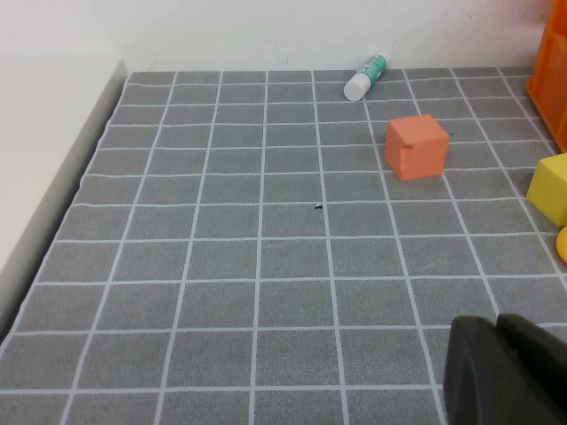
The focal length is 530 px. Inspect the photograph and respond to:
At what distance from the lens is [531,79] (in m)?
0.514

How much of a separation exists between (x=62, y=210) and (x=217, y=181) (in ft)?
0.405

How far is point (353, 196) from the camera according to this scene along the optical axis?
1.381ft

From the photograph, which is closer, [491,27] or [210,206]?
[210,206]

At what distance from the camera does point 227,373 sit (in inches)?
11.87

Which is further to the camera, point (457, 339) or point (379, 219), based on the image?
point (379, 219)

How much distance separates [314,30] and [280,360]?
375mm

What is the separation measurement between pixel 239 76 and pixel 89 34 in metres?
0.164

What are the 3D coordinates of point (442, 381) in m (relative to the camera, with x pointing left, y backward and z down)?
(-0.089, -0.296, 0.089)

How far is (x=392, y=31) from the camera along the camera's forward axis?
556 mm

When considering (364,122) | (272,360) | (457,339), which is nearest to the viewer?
(457,339)

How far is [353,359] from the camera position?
0.307 metres

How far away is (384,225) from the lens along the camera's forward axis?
0.394 metres

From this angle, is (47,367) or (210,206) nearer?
(47,367)

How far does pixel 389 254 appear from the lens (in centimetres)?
37.1

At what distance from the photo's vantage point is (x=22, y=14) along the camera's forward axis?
0.560 metres

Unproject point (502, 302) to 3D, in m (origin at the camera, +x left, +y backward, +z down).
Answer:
(-0.139, -0.337, 0.052)

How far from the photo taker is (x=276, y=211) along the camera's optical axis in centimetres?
40.9

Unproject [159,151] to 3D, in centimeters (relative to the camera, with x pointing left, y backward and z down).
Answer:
(10.6, -47.2, -6.0)

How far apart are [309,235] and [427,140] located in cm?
12.1

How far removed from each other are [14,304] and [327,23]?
1.292 ft

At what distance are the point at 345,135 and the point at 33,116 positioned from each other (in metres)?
0.286

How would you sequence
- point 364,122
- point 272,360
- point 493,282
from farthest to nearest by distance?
1. point 364,122
2. point 493,282
3. point 272,360
